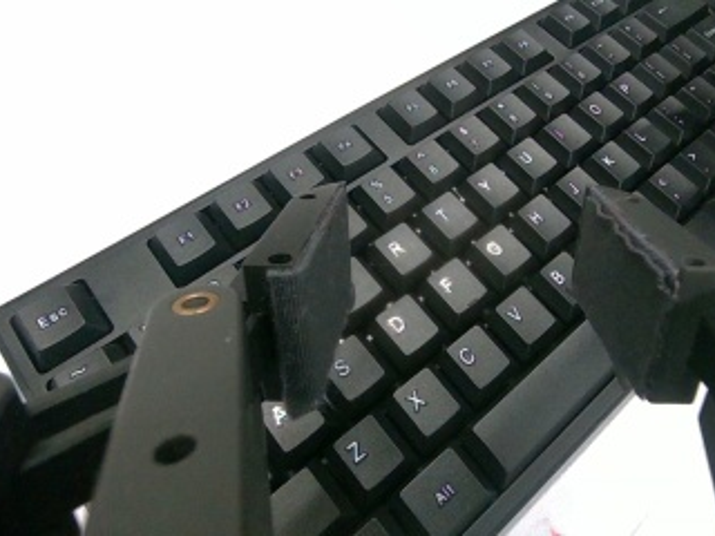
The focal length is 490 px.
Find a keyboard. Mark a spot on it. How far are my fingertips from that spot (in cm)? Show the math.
Where the fingertips would meet: pixel (452, 247), depth ≈ 10.8 cm
Keyboard: pixel (604, 94), depth ≈ 18.5 cm
Ahead = object depth − fingertip depth = 18.5 − 10.8 = 7.7 cm
Right of the fingertips ≈ 6.1 cm
Down from the fingertips ≈ -6.2 cm
Total distance = √(ahead² + right² + down²) = √(7.7² + 6.1² + (-6.2)²) = 11.6 cm
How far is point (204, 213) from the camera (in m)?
0.146
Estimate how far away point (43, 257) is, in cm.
15.2
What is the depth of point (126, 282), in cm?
13.4
